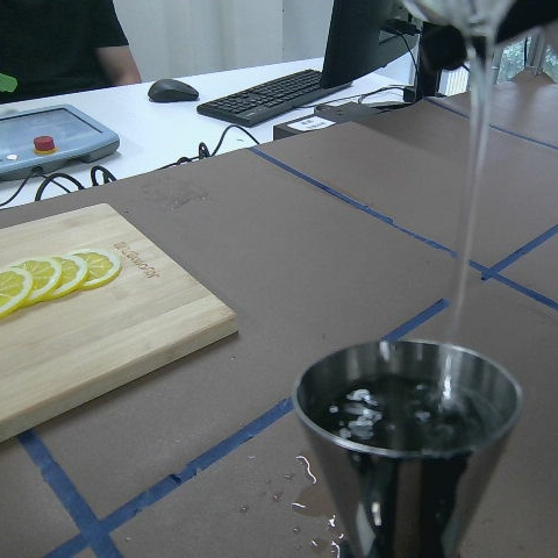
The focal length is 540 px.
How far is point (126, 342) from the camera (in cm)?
38.7
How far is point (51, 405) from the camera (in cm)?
34.2
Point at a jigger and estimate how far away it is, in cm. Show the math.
Location: (407, 487)
Edges: (313, 449), (502, 449)
Apparent size = 502 - 313 = 189 px
Physical size: about 3.7 cm
Distance = focal length * physical size / apparent size = 540 * 3.7 / 189 = 10.6 cm
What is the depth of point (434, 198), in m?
0.669
